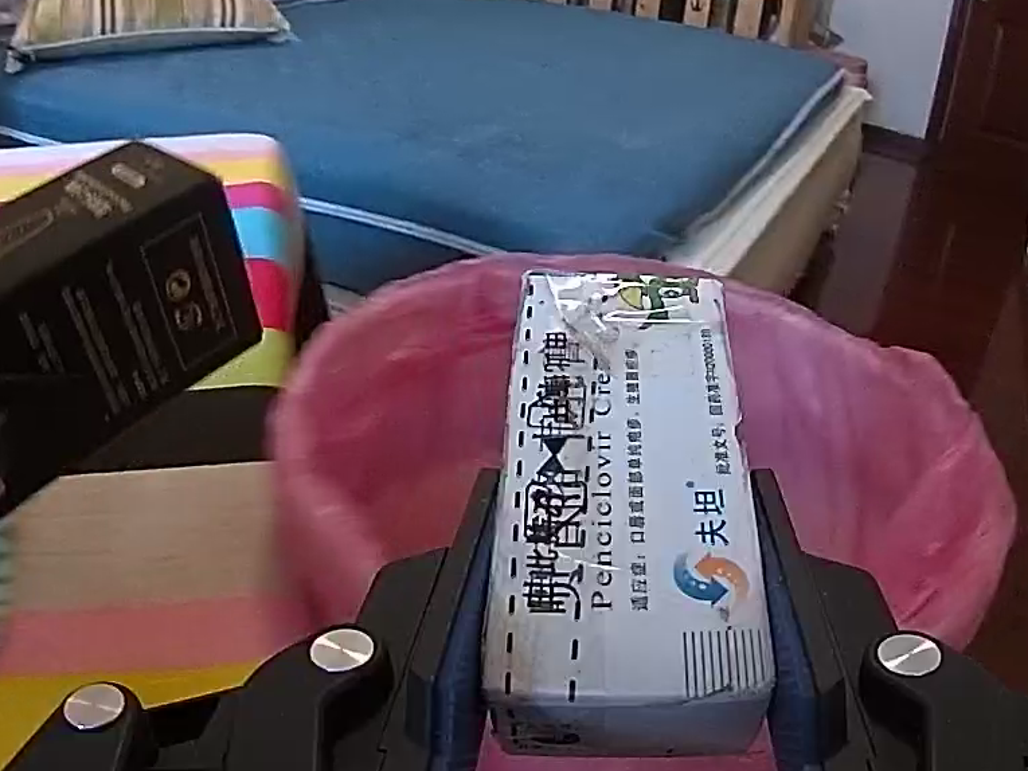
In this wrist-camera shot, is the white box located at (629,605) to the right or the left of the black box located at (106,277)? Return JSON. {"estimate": "right"}
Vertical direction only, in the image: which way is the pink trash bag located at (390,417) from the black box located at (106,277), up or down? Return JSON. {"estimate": "down"}
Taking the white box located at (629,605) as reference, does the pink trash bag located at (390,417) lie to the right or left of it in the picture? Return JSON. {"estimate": "left"}
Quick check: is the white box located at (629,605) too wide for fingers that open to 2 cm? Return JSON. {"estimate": true}
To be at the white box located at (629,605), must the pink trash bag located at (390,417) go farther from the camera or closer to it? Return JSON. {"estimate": "closer"}
